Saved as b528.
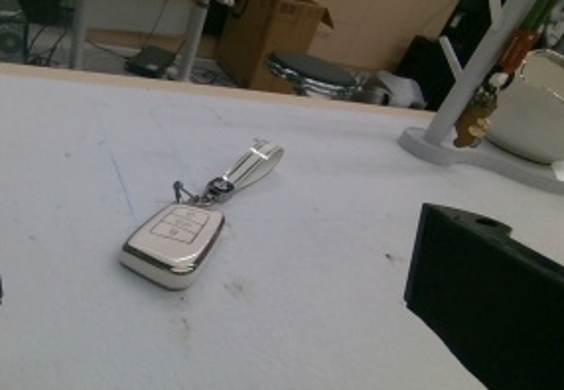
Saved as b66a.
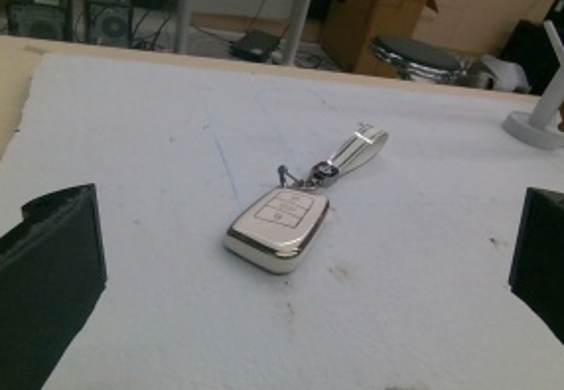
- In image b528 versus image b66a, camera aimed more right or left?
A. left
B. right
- B
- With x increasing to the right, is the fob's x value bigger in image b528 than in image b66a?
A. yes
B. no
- B
